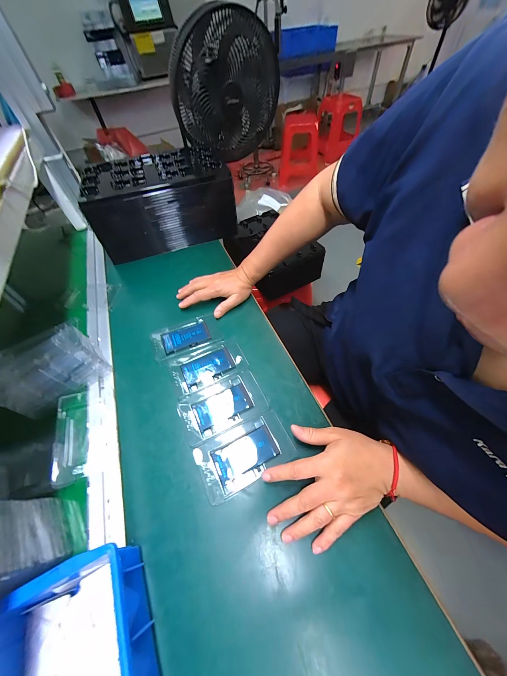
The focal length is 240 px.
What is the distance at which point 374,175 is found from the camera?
0.255 metres

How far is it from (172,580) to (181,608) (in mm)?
25

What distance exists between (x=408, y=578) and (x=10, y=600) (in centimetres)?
39.1

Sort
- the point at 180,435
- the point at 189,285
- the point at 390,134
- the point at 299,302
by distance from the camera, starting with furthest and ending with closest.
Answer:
the point at 299,302
the point at 189,285
the point at 180,435
the point at 390,134

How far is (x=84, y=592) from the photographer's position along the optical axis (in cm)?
25.0

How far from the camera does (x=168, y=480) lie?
0.318 m

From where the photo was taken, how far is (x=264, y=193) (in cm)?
103.4

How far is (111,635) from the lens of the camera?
9.14 inches

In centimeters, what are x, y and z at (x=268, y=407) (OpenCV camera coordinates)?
(2.2, 10.7, 36.8)

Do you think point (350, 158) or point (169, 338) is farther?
point (169, 338)

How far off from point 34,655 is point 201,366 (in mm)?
339

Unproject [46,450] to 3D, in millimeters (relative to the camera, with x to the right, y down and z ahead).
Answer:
(-302, 164, 348)

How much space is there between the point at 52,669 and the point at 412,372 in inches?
16.98

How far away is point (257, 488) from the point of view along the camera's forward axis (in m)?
0.308

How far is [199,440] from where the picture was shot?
0.342 m

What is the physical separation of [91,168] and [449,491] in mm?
902

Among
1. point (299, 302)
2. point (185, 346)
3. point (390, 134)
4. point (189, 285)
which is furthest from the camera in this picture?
point (299, 302)

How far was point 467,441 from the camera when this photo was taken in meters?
0.198

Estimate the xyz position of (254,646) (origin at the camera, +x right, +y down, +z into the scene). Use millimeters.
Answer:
(1, 307, 238)

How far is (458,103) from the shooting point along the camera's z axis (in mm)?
162

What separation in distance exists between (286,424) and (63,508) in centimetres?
31.1

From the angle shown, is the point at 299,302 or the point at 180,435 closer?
the point at 180,435

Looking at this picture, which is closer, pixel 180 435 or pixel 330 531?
pixel 330 531
